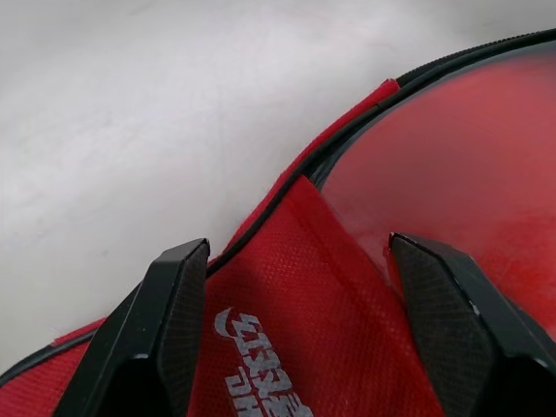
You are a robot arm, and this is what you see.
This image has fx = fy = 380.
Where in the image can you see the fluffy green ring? fluffy green ring not found
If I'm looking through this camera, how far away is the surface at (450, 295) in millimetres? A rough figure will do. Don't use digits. seventy-three millimetres
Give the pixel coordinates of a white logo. (278, 383)
